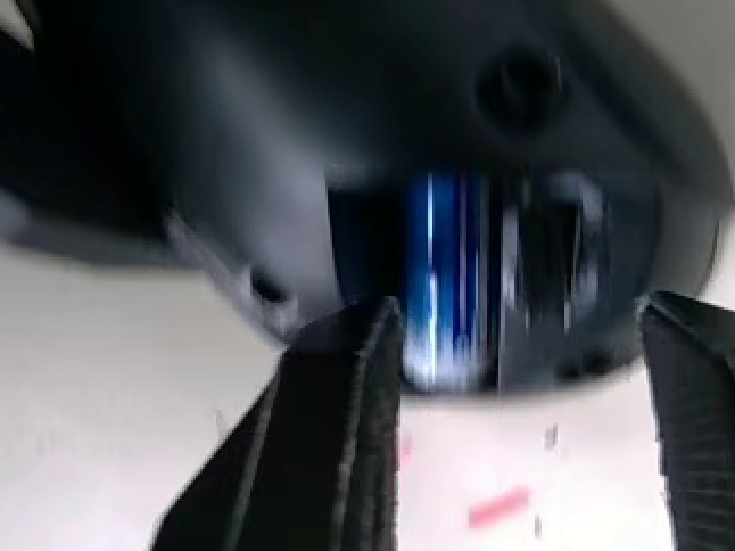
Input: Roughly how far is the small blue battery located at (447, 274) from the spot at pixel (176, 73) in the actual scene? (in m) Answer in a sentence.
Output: The small blue battery located at (447, 274) and the spot at pixel (176, 73) sit about 0.038 meters from each other.
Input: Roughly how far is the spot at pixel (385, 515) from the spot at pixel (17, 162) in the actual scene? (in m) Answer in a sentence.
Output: The spot at pixel (385, 515) and the spot at pixel (17, 162) sit about 0.062 meters from each other.
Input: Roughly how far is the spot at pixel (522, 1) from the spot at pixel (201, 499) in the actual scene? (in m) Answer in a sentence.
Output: The spot at pixel (522, 1) and the spot at pixel (201, 499) sit about 0.057 meters from each other.
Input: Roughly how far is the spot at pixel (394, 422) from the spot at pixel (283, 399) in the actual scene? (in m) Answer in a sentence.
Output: The spot at pixel (394, 422) and the spot at pixel (283, 399) sit about 0.019 meters from each other.
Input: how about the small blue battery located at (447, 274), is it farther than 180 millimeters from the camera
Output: no
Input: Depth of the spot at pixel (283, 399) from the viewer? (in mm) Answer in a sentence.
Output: The distance between the lens and the spot at pixel (283, 399) is 75 millimeters.
